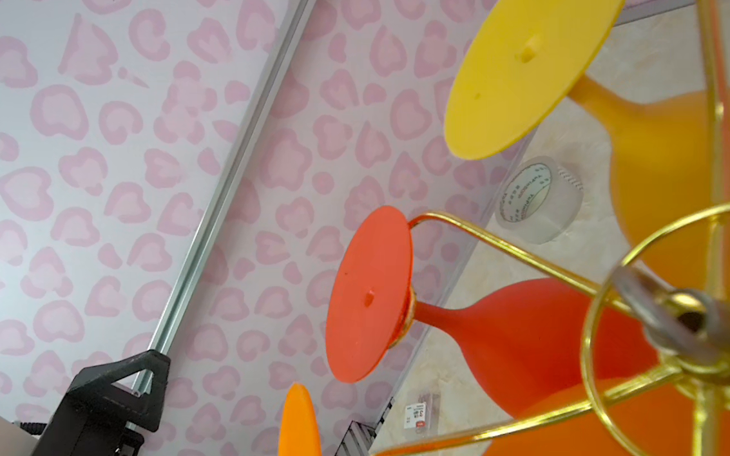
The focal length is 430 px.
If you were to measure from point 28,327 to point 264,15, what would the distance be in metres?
0.560

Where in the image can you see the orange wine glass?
(300,450)

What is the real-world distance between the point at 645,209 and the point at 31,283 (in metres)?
0.737

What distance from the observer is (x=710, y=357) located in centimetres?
8.7

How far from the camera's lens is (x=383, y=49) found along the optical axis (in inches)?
27.70

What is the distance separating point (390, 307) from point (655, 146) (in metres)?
0.110

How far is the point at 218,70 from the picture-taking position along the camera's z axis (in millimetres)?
632

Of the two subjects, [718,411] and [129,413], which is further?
[129,413]

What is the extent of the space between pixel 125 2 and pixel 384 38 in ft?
1.201

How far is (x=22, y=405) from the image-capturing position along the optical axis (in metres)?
0.607

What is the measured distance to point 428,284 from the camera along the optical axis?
2.636ft

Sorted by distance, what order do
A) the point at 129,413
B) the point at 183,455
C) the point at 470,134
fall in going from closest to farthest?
1. the point at 470,134
2. the point at 129,413
3. the point at 183,455

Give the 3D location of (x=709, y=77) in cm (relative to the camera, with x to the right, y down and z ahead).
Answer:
(8.2, -3.3, 11.9)

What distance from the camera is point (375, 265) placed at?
0.193m

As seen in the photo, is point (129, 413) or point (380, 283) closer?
point (380, 283)

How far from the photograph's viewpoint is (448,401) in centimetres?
61.3

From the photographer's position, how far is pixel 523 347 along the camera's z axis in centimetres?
20.6

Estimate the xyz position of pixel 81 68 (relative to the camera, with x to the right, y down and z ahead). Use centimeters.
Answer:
(-38.7, -20.0, 57.6)
